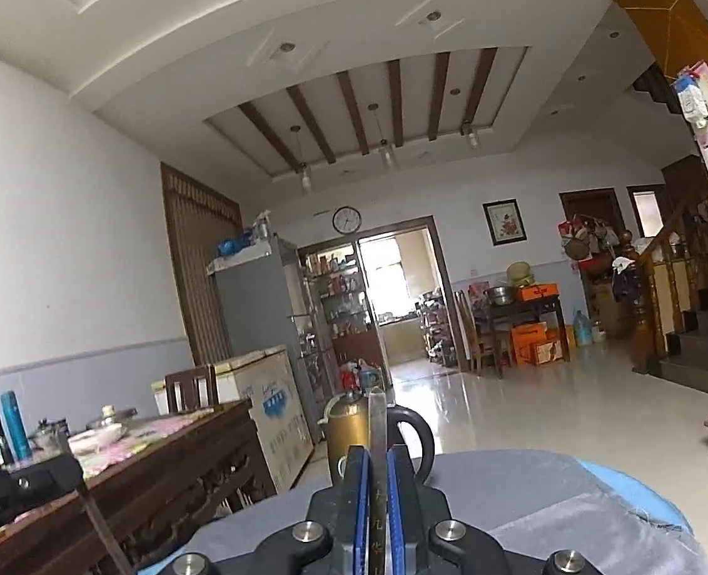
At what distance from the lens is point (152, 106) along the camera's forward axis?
2.229 metres

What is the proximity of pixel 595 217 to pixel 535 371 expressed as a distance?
2584 mm

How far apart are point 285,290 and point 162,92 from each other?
6.235 ft

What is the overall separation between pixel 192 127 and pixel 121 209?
927 mm

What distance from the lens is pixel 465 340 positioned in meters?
4.689

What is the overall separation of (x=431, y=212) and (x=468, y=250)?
678mm

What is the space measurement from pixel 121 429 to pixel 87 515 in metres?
0.475

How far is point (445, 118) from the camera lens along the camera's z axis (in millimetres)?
3770

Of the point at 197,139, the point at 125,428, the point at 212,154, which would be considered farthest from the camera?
the point at 212,154

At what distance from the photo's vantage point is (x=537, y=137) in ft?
15.374

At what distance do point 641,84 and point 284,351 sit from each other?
17.001 feet

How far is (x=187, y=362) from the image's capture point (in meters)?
2.576

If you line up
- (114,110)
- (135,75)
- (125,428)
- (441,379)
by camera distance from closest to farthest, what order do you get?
(125,428)
(135,75)
(114,110)
(441,379)

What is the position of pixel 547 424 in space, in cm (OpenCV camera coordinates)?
(129.3, 87.4, 220.5)

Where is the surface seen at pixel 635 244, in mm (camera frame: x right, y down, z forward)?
(2382, -488, 2658)

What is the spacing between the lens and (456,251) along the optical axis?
4828 millimetres

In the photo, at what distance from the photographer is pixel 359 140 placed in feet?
12.903

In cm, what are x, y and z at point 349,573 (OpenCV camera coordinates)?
(-0.2, 5.7, 6.1)

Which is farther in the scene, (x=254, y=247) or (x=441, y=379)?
(x=441, y=379)

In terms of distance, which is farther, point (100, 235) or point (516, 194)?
point (516, 194)

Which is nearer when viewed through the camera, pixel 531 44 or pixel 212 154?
pixel 531 44

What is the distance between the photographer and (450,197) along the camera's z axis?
4858 millimetres

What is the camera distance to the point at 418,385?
4.376 meters
